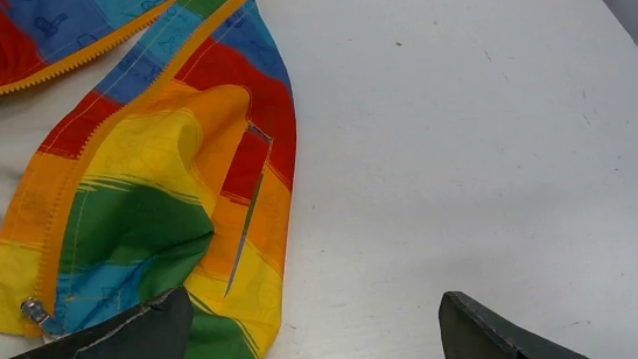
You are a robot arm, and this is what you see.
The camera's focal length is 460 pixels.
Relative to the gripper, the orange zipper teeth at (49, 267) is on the left.
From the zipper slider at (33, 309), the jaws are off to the right as seen in the photo.
